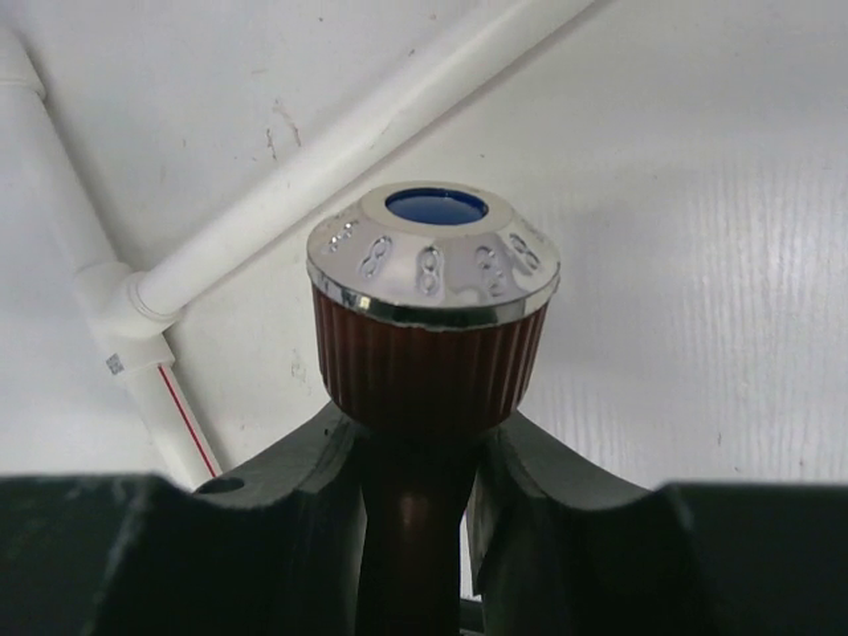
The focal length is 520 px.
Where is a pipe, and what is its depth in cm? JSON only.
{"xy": [443, 73], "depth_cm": 20.0}
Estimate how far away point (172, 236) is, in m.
0.29
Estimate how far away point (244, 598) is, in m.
0.05
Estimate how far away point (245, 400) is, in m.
0.29
